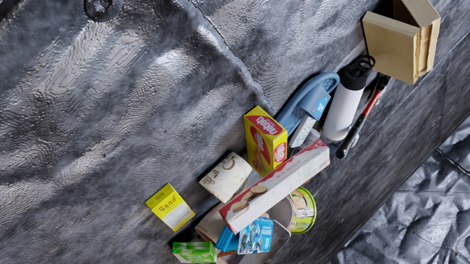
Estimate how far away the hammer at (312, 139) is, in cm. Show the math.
Opposite edges: (288, 152), (335, 153)
True size across the line of sight: about 14.0 cm
Apparent size = sqrt((335 - 288)^2 + (153 - 152)^2) = 47 px
Focal length: about 440 px
Depth = focal length * true size / apparent size = 440 * 14.0 / 47 = 131.1 cm
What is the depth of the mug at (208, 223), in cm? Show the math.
Opposite edges: (224, 203), (198, 234)
True size across the line of sight: about 10.0 cm
Apparent size = sqrt((224 - 198)^2 + (234 - 203)^2) = 40 px
Depth = focal length * true size / apparent size = 440 * 10.0 / 40 = 110.0 cm
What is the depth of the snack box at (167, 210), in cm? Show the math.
Opposite edges: (156, 192), (184, 224)
True size across the line of sight: about 8.9 cm
Apparent size = sqrt((184 - 156)^2 + (224 - 192)^2) = 43 px
Depth = focal length * true size / apparent size = 440 * 8.9 / 43 = 91.1 cm
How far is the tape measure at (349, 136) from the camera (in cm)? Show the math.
Opposite edges: (354, 126), (343, 144)
True size across the line of sight: about 6.4 cm
Apparent size = sqrt((354 - 343)^2 + (144 - 126)^2) = 21 px
Depth = focal length * true size / apparent size = 440 * 6.4 / 21 = 134.1 cm
